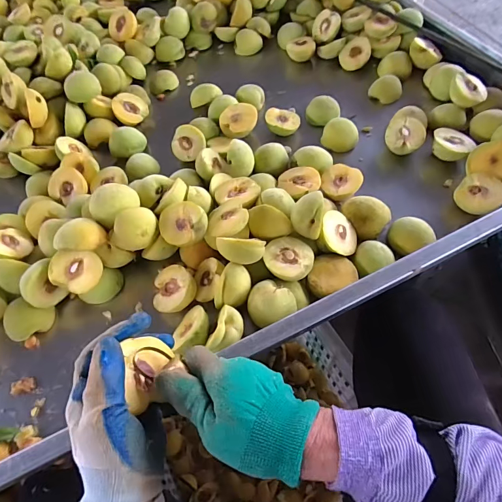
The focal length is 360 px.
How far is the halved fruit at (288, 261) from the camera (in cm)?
45.3
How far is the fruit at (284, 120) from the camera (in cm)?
60.8
